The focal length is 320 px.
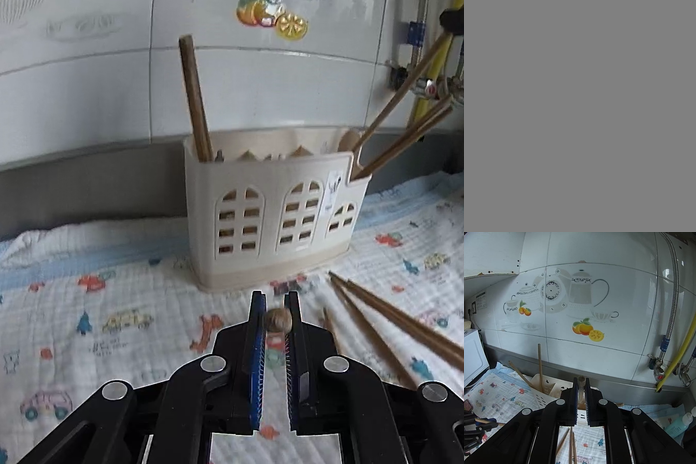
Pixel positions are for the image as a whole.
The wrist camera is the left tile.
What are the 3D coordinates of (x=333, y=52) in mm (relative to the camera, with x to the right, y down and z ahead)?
(135, -251, 378)

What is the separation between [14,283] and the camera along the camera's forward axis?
1.012ft

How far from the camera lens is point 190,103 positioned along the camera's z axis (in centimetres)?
19.8

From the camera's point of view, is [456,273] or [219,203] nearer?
[219,203]

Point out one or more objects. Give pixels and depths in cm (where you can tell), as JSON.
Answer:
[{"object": "cream utensil holder", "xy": [273, 217], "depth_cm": 29.0}, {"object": "patterned cloth", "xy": [65, 352], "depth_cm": 25.0}, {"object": "chopstick", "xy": [398, 93]}]

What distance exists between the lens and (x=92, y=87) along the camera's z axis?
312 millimetres

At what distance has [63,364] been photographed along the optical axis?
240 mm

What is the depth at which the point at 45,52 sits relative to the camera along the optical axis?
268 mm

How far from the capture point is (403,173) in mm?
523

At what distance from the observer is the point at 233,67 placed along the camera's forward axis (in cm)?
35.4

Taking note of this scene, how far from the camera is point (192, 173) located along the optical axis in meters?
0.258

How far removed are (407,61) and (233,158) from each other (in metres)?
0.368

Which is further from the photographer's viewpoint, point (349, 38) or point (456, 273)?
point (349, 38)

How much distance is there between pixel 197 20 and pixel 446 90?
44.8 centimetres

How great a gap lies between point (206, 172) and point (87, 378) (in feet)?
0.656

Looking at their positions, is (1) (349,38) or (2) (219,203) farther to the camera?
(1) (349,38)

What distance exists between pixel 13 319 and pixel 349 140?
42.2cm

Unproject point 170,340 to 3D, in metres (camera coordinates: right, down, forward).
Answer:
(-0.057, 0.097, 0.272)
